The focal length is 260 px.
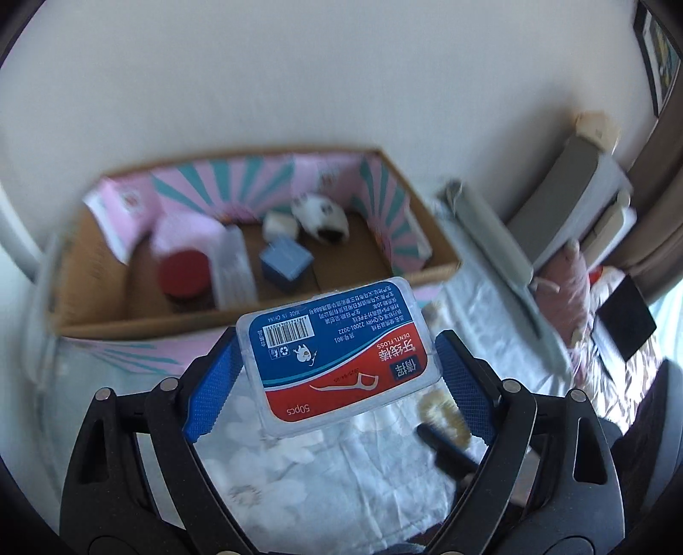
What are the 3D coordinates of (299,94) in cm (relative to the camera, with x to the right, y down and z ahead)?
(-3.5, -15.2, 19.0)

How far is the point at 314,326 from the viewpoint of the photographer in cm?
10.1

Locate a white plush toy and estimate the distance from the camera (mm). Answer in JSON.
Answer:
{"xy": [320, 218], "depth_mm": 268}

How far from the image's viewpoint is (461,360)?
0.276 feet

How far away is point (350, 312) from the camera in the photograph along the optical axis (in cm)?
10.4

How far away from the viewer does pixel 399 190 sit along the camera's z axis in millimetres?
241

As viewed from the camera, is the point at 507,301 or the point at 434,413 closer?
the point at 434,413

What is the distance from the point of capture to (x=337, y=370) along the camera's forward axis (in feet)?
0.31

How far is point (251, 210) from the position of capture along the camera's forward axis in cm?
26.2

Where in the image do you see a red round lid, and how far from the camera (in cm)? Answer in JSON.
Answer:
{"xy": [184, 273], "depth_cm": 19.7}

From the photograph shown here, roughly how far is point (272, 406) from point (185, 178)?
0.696 ft

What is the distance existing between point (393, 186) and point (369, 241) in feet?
0.26

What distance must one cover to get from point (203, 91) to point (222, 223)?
144 millimetres

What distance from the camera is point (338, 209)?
0.28 meters

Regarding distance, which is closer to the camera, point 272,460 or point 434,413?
point 272,460

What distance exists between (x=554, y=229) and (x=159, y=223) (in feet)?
1.67

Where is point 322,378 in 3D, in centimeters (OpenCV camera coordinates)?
(-0.6, 4.1, 9.2)

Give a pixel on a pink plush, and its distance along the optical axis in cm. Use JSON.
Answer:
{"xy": [564, 282], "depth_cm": 30.4}

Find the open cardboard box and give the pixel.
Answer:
[86,299]

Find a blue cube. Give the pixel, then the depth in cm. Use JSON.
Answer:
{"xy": [286, 265], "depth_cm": 23.4}

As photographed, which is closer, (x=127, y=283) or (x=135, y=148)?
(x=135, y=148)

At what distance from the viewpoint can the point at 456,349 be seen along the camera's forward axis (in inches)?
3.54

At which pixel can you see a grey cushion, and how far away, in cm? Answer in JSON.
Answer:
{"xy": [491, 239], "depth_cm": 32.0}
